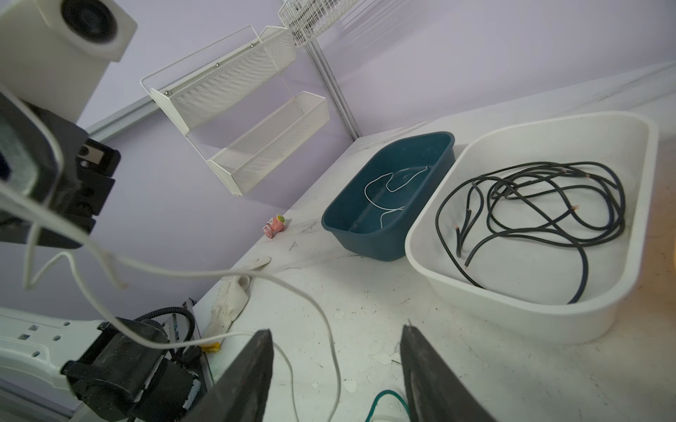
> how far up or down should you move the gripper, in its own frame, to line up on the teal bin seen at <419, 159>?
down: 5.0 cm
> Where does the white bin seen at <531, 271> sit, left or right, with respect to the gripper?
right
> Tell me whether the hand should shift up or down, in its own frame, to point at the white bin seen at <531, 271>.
down
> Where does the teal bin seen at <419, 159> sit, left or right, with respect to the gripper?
right
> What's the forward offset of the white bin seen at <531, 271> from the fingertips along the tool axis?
11.7 cm
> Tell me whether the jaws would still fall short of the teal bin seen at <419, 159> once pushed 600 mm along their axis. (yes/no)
no
